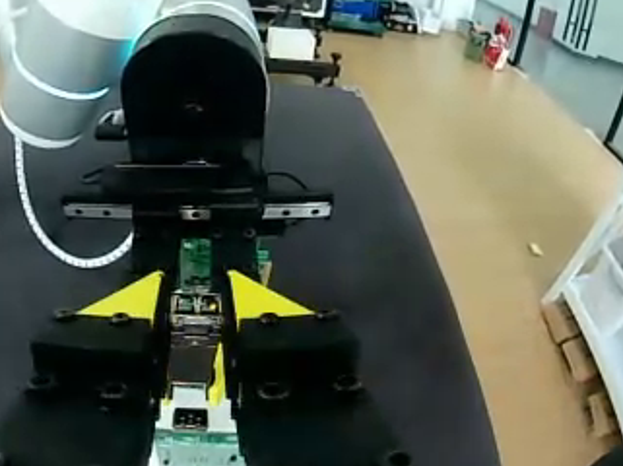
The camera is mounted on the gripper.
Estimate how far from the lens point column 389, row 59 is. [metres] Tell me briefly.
Estimated at 3.23 meters.

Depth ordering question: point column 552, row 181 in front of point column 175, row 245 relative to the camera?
No.

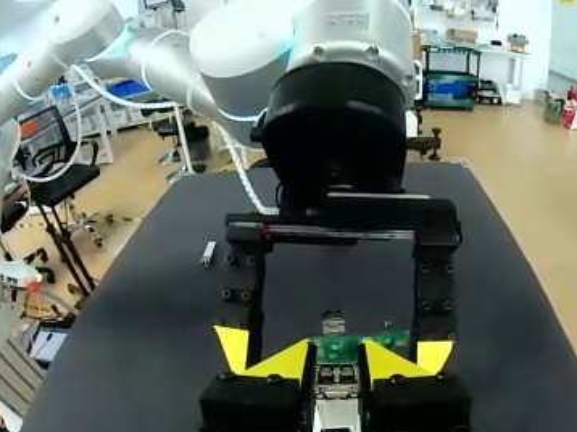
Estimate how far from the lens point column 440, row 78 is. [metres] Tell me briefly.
Estimated at 3.38 meters.

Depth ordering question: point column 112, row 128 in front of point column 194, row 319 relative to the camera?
No.

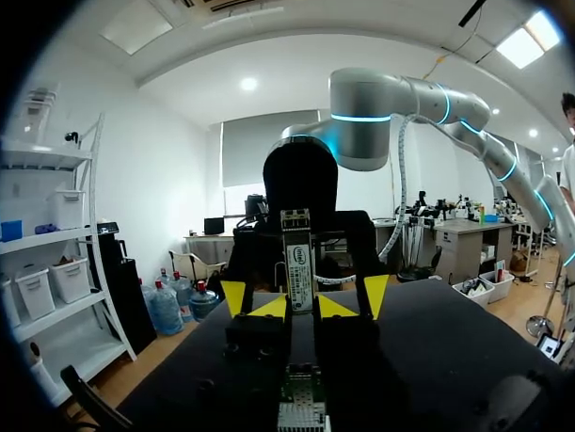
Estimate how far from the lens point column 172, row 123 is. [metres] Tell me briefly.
Estimated at 2.18 meters.

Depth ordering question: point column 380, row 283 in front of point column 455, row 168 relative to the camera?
Yes.

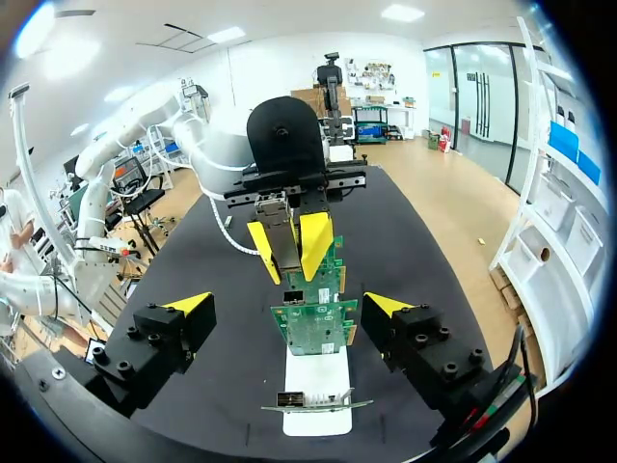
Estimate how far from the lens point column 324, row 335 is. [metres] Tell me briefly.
Estimated at 0.17 meters.

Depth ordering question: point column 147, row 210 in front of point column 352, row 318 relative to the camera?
No.

